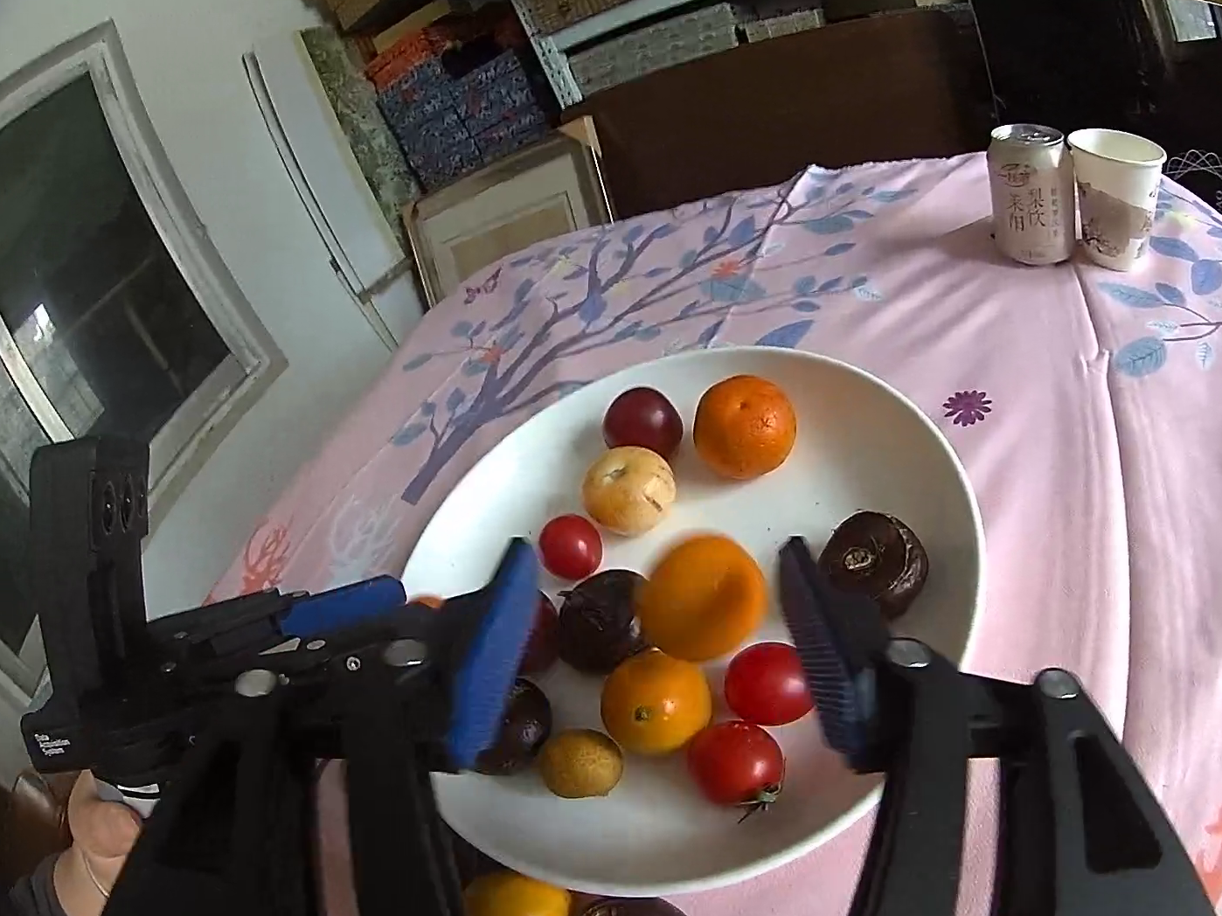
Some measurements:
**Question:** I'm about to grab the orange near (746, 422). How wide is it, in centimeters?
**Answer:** Close to 4.7 cm.

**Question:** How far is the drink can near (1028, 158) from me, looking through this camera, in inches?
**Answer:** I'd estimate 10.1 in.

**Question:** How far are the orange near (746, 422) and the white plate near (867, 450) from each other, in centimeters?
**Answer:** Looks like 5.5 cm.

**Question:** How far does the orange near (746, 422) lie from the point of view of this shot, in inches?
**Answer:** About 9.0 in from the camera.

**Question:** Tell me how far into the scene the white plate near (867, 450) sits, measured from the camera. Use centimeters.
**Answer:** 22.2 cm.

